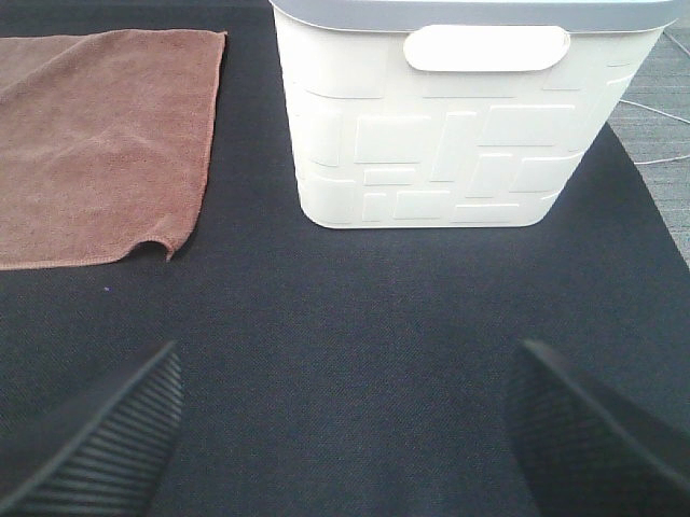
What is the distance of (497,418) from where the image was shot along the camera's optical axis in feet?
1.16

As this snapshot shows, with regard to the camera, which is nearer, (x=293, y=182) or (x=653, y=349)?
(x=653, y=349)

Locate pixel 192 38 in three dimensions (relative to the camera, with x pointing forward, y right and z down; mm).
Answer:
(616, -173, -229)

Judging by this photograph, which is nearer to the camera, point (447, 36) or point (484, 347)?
point (447, 36)

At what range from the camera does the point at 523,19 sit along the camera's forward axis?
289 millimetres

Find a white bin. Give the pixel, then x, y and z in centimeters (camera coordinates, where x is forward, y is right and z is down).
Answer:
[465,139], at (36.5, 8.1, -6.8)

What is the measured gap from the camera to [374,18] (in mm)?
291

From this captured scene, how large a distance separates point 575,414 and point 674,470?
0.02m

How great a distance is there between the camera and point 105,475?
0.281 feet

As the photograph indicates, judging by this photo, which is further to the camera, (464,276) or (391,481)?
(464,276)

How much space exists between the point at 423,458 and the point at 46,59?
0.55 meters

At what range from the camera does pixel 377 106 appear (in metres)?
0.34

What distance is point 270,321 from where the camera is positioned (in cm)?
39.2

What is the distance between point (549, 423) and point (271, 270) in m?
0.33

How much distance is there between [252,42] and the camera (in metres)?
0.62

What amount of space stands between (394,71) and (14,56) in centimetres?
47.5

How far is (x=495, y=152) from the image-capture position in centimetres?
37.7

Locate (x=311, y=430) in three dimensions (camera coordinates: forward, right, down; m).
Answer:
(0.344, -0.022, 0.121)
